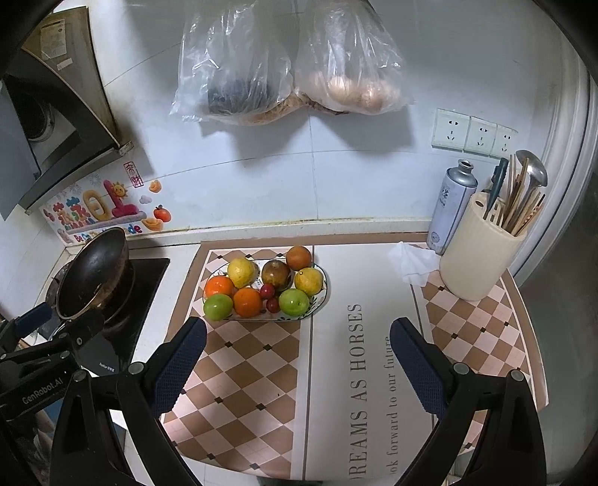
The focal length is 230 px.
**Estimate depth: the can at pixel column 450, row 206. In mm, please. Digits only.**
415

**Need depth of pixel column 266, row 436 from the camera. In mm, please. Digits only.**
299

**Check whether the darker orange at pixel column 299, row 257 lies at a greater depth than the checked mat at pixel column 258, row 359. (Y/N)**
Y

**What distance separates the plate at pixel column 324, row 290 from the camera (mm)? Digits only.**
460

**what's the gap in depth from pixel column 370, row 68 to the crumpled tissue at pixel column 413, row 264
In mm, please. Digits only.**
257

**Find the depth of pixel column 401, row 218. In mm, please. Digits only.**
554

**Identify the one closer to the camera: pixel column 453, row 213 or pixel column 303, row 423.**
pixel column 303, row 423

